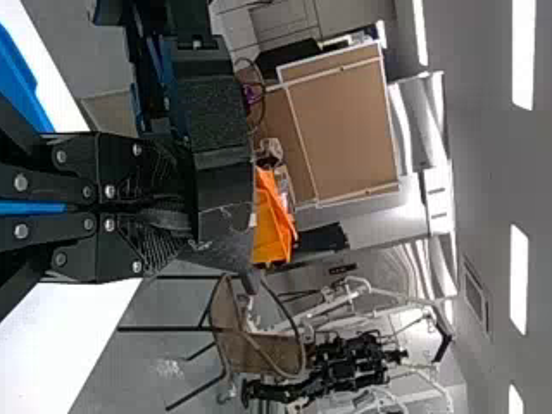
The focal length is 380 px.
What's the distance from my viewpoint to the spot at pixel (402, 387) (m)?
Answer: approximately 4.94 metres
What's the distance from my viewpoint to the spot at pixel (402, 97) (m)?
Answer: approximately 4.12 metres
What's the distance from my viewpoint to the spot at pixel (392, 54) (m)?
Answer: approximately 5.07 metres
What's the distance from my viewpoint to the spot at pixel (280, 183) (m)?
Answer: approximately 1.76 metres
What's the distance from my viewpoint to the spot at pixel (368, 142) (m)?
Answer: approximately 3.51 metres
